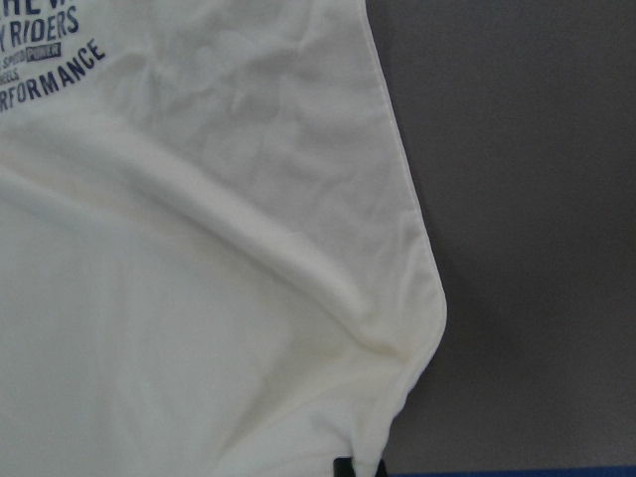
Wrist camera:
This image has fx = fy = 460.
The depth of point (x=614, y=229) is 17.8 cm.
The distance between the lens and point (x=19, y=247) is 23.4 cm.
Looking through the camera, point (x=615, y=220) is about 17.8 cm away.
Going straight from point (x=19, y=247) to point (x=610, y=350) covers 27.6 cm.
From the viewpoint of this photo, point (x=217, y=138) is 20.8 cm away.
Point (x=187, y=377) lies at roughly 21.9 cm from the camera.
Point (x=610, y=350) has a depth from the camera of 18.2 cm.
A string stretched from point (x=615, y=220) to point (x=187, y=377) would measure 19.7 cm.
